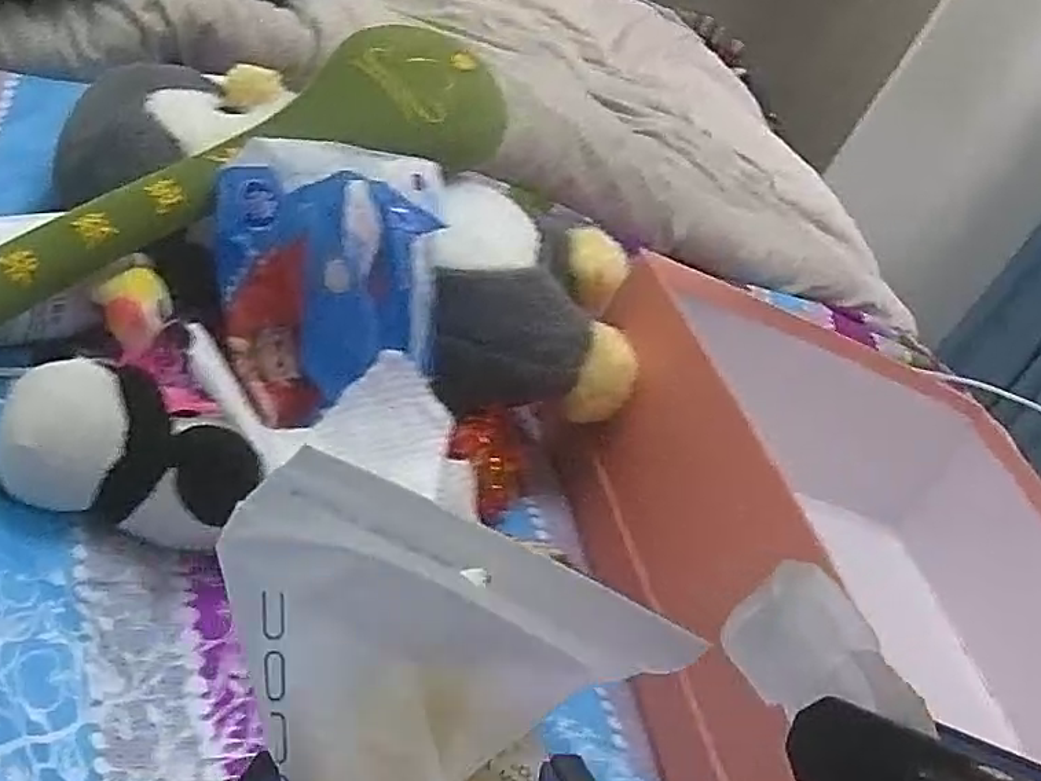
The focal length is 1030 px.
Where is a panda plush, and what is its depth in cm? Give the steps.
Location: (90, 435)
Opposite edges: (106, 521), (151, 378)
Apparent span = sqrt((151 - 106)^2 + (521 - 378)^2) = 150 px
Physical span: about 5.7 cm
Depth = focal length * physical span / apparent span = 1030 * 5.7 / 150 = 39.1 cm
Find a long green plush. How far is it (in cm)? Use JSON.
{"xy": [403, 88], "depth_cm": 48.5}
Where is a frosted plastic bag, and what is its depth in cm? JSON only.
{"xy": [410, 640], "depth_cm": 14.8}
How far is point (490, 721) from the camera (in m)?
0.149
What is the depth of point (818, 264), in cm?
97.4
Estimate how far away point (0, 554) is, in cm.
35.6
